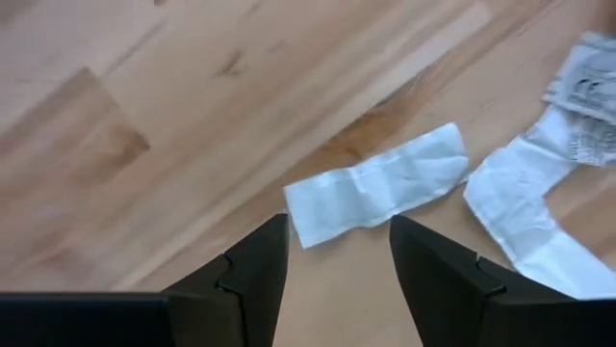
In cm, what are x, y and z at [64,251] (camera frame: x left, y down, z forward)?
(11.6, 3.5, 14.5)

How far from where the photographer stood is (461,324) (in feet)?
0.209

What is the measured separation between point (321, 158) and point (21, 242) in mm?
146

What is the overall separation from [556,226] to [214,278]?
0.520 ft

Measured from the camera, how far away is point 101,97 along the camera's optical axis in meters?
0.135

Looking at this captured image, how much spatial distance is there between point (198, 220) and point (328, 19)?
106 millimetres

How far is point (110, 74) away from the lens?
0.134 metres

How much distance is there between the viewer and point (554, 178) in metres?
0.137

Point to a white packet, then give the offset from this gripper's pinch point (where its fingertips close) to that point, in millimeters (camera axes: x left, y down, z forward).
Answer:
(377, 183), offset (-20, -16, 28)

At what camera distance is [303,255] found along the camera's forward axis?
148 mm

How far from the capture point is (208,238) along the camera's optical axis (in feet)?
0.478

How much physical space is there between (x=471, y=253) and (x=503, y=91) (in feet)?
0.320

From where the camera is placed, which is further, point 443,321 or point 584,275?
point 584,275

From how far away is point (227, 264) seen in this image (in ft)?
0.222

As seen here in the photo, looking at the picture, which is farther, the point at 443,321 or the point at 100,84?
the point at 100,84

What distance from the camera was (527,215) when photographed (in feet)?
0.462

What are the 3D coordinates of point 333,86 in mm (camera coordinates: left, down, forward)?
(-10, -39, 136)

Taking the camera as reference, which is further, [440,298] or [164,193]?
[164,193]
